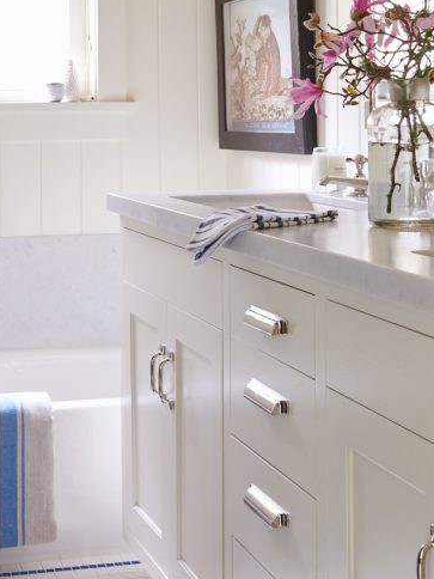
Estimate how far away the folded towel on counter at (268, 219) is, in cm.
180.3
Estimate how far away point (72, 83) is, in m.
3.439
